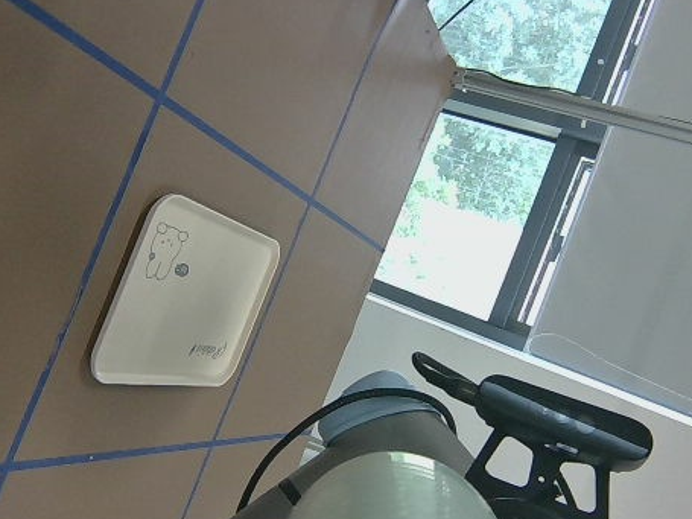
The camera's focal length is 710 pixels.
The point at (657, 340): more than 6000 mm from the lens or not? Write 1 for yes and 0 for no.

0

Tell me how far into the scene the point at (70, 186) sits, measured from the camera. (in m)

around 0.642 m

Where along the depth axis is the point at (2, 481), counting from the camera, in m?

around 0.688 m

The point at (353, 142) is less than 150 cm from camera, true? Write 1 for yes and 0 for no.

1

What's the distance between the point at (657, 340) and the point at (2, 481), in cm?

around 205.7 cm

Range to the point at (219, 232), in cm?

around 87.8 cm

